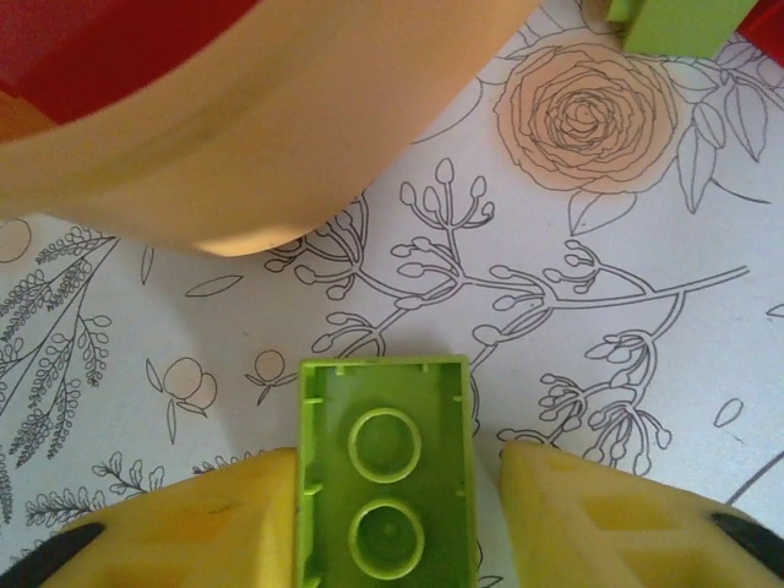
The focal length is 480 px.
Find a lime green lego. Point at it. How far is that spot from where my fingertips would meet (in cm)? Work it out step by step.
Where the fingertips would meet: pixel (405, 469), depth ≈ 9.4 cm
Lime green lego: pixel (386, 484), depth ≈ 9.3 cm
Ahead = object depth - fingertip depth = 9.3 - 9.4 = -0.1 cm
Right of the fingertips ≈ -0.4 cm
Down from the fingertips ≈ 0.3 cm
Straight-line distance = √(ahead² + right² + down²) = √((-0.1)² + (-0.4)² + 0.3²) = 0.5 cm
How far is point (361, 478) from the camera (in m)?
0.093
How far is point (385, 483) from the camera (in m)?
0.093
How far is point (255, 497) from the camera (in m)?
0.073
